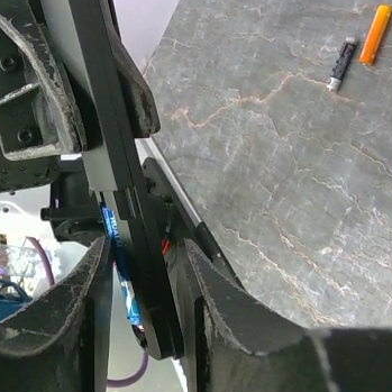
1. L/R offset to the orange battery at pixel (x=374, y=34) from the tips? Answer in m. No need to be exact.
Should be 0.17 m right.
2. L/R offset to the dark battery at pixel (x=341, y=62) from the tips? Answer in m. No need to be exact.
Should be 0.16 m right.
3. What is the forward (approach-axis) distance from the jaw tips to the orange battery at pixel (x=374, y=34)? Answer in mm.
I'd say 215 mm.
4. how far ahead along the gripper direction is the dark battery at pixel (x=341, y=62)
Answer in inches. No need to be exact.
Estimated 9 in.
